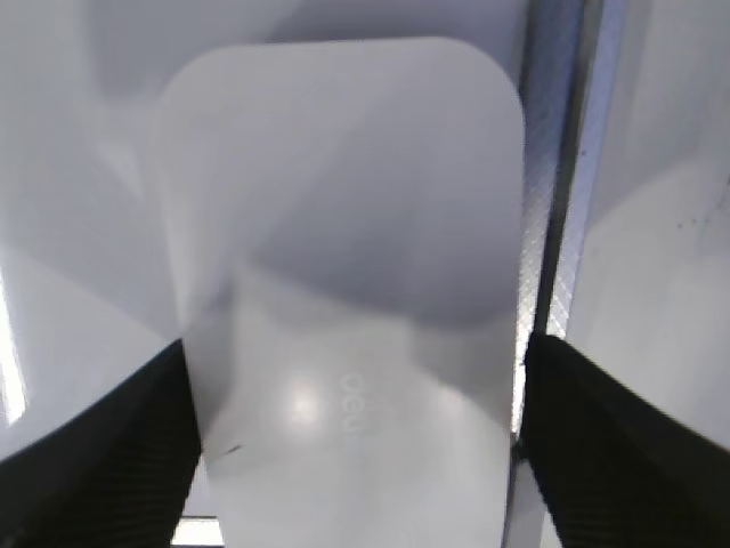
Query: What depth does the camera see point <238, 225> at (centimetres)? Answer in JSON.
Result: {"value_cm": 9.9}
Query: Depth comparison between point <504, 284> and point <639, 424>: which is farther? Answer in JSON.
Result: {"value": "point <504, 284>"}
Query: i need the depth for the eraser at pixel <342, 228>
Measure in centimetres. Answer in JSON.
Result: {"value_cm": 10.0}
